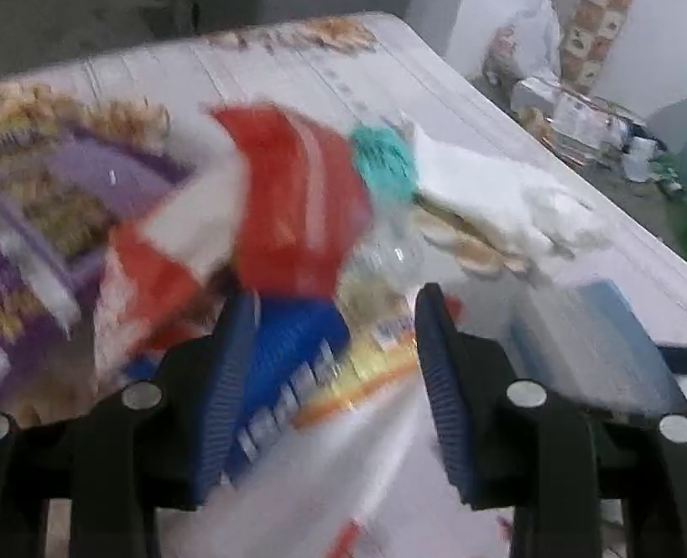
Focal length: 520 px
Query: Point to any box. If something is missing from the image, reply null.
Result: (589, 346)
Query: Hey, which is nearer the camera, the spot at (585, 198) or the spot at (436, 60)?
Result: The spot at (585, 198)
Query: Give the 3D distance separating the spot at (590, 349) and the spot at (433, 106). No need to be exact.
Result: 28cm
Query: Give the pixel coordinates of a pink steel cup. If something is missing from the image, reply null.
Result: null
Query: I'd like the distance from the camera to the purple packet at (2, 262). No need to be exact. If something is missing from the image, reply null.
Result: 18cm
